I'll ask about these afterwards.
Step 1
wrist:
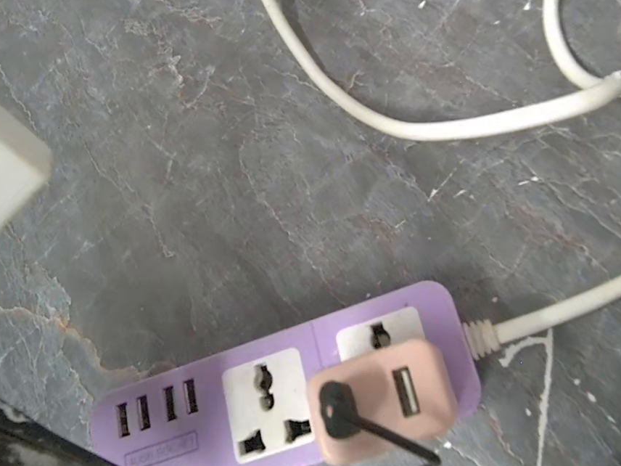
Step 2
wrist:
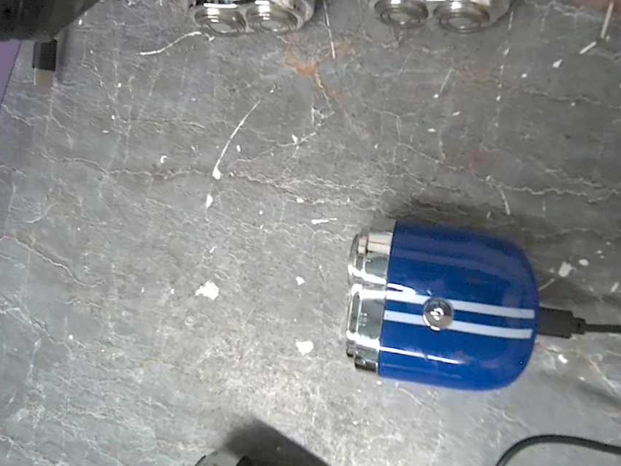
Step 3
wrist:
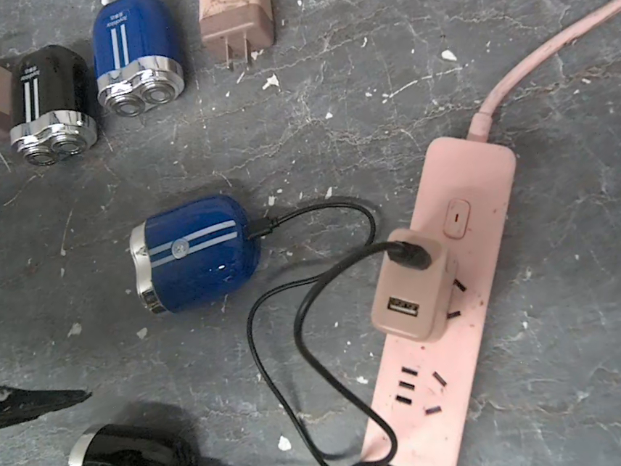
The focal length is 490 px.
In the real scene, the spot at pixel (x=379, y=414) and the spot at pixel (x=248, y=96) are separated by 20.0 centimeters, point to point.
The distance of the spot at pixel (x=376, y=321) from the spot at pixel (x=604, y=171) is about 14.7 centimeters.
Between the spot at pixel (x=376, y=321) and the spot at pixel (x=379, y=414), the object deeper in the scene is the spot at pixel (x=379, y=414).
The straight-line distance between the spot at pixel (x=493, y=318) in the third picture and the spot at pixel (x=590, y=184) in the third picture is 8.3 centimeters.
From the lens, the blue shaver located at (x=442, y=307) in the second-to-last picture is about 16.8 centimeters away.
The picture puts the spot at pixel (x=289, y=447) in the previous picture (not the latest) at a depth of 22.4 centimeters.
